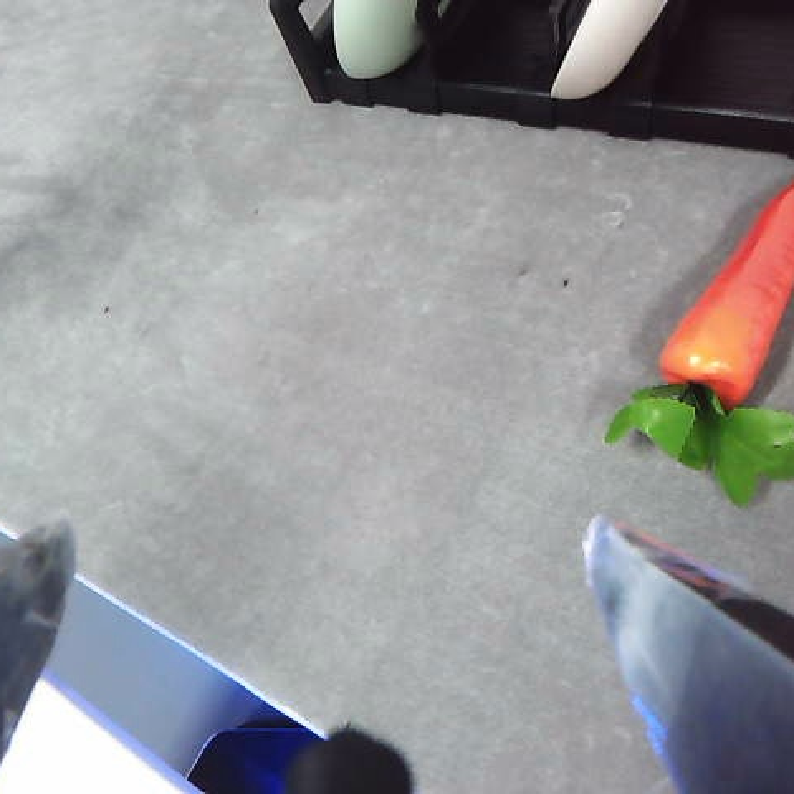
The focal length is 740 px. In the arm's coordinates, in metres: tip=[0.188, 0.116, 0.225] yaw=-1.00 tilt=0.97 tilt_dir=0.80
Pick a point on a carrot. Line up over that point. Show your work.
Carrot: pixel (718, 346)
Where the gripper would land: (490, 726)
Gap right in the image ≈ 0.114 m
Gap up in the image ≈ 0.137 m
Image right, in the arm's axes = (cos(yaw), sin(yaw)) = (cos(-1.00), sin(-1.00)) = (0.540, -0.841)
Image up, in the arm's axes = (-sin(yaw), cos(yaw)) = (0.841, 0.540)
Move = gap right × image right + gap up × image up = 0.114 × (0.540, -0.841) + 0.137 × (0.841, 0.540) = (0.177, -0.022) m
Target = tip + move = (0.188, 0.116) + (0.177, -0.022) = (0.365, 0.094) m
Distance to move = √(0.177² + (-0.022)²) = 0.178 m
Lined up to begin with (within 0.02 m)? 0.178 ≥ 0.02, so no
